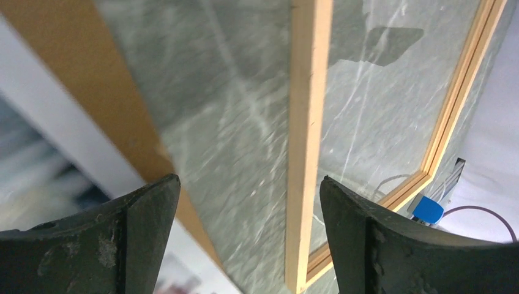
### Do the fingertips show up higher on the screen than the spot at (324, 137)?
no

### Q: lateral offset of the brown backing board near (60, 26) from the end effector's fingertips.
left by 2.8 in

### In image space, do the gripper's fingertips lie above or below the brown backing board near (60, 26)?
below

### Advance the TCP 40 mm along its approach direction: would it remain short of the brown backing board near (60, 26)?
no

